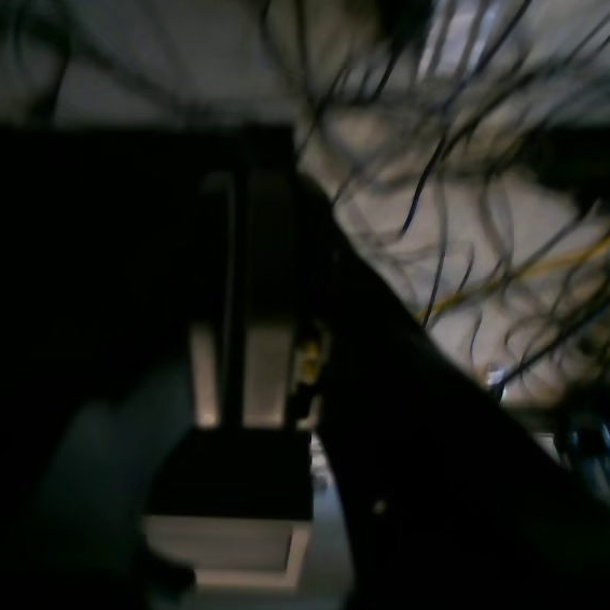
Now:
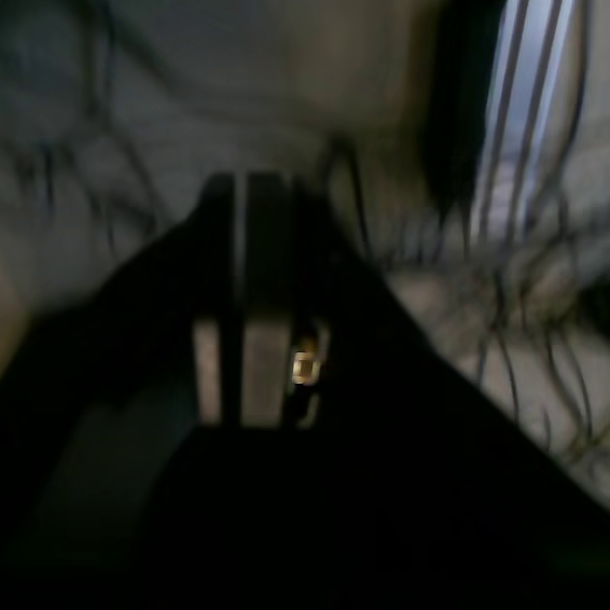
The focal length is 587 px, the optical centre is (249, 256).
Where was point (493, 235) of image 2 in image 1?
[442, 72]
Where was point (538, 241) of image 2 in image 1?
[488, 82]
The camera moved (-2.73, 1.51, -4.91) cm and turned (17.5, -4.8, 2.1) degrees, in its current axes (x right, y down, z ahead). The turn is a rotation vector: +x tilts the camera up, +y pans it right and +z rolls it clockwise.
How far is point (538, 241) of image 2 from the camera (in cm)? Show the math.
In image 1: (488, 82)
Lens distortion: small
With the camera's turn undone = (488, 82) rotated by (-17.5, 4.8, -2.1) degrees = (532, 254)
Shift in y = 254 - 241 = 13 px
Pixels from centre = 254 - 256 = -2 px
Depth = (focal length * move down - pixels from centre * move ahead) / shift = (587 * 1.51 - (-2) * (-4.91)) / 13 = (886.37 - 9.82) / 13 = 876.55 / 13 = 67.4 cm
